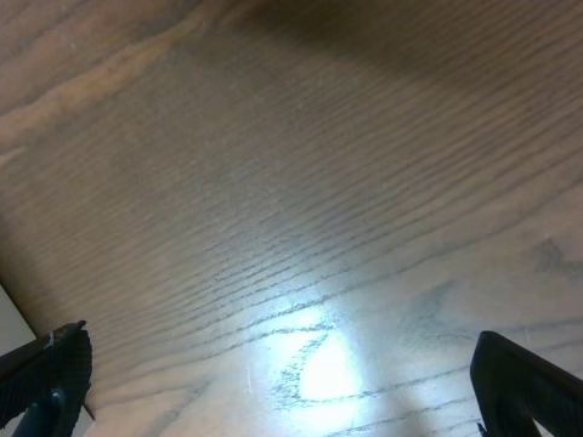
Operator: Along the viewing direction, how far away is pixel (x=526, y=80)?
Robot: approximately 20.1 cm
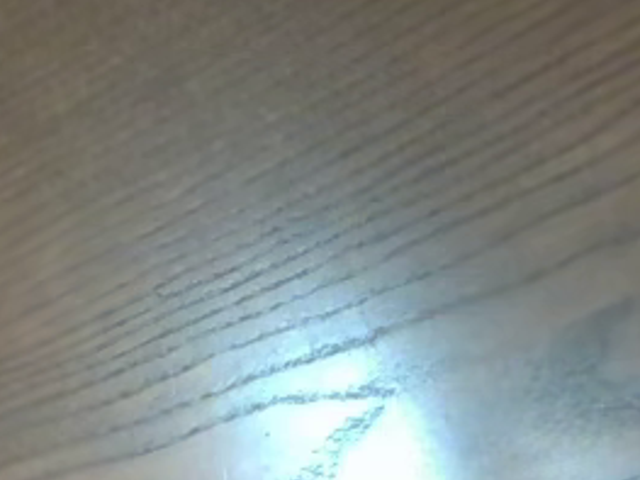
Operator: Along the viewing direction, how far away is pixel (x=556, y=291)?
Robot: approximately 23.2 cm
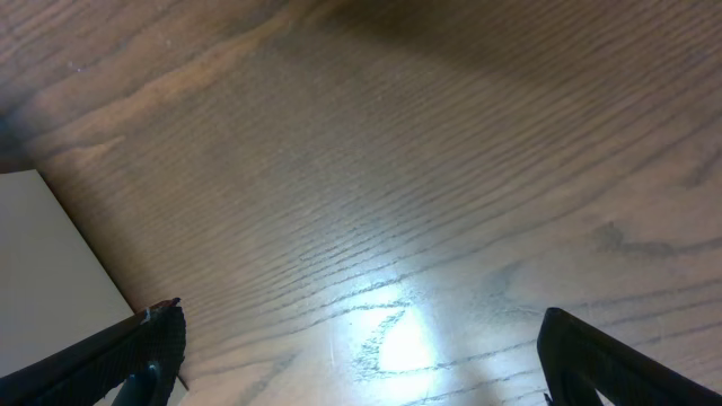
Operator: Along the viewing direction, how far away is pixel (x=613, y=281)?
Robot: approximately 22.0 cm
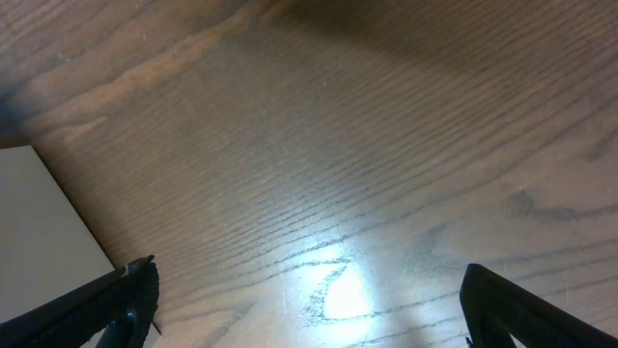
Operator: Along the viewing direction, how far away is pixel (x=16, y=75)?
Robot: approximately 23.7 cm
